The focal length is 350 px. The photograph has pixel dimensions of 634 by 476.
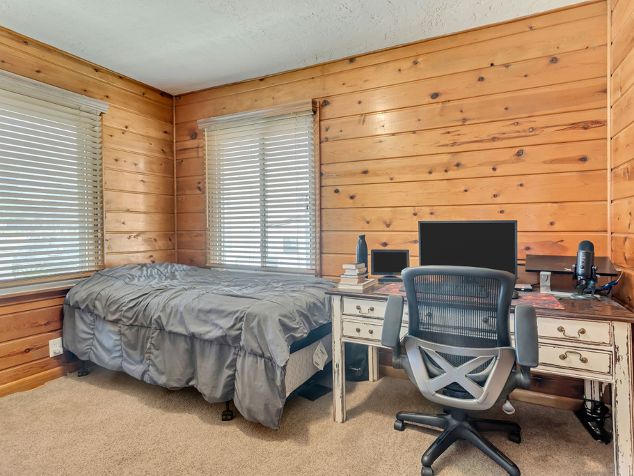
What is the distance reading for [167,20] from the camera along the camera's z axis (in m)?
2.33

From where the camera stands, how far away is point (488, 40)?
2271mm

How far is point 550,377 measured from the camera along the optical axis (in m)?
2.13

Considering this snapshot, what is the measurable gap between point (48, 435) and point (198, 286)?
1.08 m

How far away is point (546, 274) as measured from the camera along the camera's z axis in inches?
75.2

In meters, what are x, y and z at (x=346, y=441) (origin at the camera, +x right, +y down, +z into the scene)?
(0.16, 1.04, 1.81)

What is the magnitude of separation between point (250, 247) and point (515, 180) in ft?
7.12

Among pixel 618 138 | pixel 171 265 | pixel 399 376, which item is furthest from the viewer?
pixel 171 265

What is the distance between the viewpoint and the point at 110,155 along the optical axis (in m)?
3.07

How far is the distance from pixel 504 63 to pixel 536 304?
158 cm

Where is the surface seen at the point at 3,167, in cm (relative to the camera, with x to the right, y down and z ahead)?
(-209, -47, 246)

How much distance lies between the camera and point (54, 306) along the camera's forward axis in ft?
8.94

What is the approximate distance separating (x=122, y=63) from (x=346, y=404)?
3.09 m

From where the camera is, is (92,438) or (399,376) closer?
(92,438)

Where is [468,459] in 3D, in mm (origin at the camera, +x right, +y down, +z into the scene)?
(713, 1042, 1634)

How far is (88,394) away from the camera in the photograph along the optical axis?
95.6 inches

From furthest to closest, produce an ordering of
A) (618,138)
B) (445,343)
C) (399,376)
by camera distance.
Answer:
(399,376)
(618,138)
(445,343)

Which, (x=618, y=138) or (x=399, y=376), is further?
(x=399, y=376)

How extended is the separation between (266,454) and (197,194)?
249 cm

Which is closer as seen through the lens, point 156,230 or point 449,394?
point 449,394

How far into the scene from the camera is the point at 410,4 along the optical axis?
6.90 feet

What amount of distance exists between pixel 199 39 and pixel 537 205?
8.38 ft

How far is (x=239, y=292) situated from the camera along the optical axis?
2.25 m
